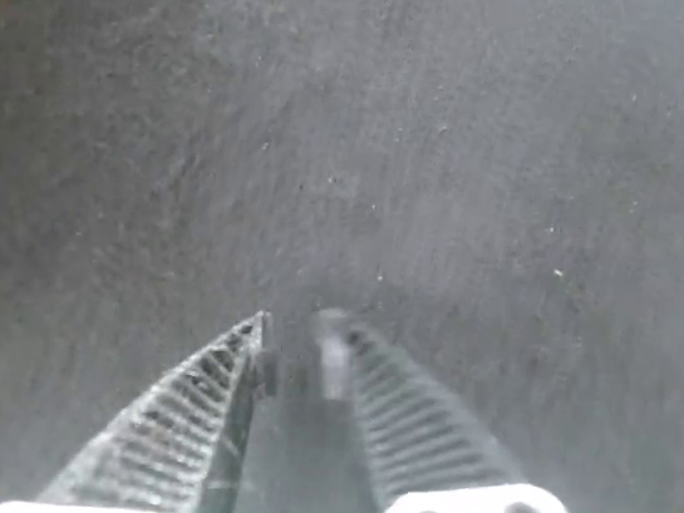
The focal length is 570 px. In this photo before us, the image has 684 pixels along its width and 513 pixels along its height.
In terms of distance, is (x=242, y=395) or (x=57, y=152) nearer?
(x=242, y=395)

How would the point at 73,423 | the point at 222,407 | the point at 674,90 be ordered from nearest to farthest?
the point at 222,407, the point at 73,423, the point at 674,90

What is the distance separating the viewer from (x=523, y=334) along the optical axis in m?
0.15

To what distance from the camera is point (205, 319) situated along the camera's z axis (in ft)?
0.46

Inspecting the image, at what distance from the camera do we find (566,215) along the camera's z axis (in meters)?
0.16

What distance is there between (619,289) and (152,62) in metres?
0.14

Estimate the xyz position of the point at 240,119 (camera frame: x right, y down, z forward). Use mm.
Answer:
(-26, -35, 146)

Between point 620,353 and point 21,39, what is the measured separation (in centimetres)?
17.4

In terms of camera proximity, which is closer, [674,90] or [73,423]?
[73,423]

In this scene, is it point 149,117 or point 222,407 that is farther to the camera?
point 149,117

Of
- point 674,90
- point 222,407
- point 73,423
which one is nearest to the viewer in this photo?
point 222,407

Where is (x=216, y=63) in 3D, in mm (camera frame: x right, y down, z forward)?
(-32, -50, 146)

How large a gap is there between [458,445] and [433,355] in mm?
59

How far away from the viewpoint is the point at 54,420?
0.438 ft

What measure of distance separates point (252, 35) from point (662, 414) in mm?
148

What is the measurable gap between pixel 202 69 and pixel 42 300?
70 mm

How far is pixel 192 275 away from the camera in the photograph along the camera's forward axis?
0.14m

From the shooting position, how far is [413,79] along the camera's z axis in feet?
0.50

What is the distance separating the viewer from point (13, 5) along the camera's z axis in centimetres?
14.0

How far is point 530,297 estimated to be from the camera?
0.15 m

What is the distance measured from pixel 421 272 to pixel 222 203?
5.5cm

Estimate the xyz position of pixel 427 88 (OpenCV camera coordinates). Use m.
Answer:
(0.023, -0.045, 0.153)

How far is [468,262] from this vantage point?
6.02 inches
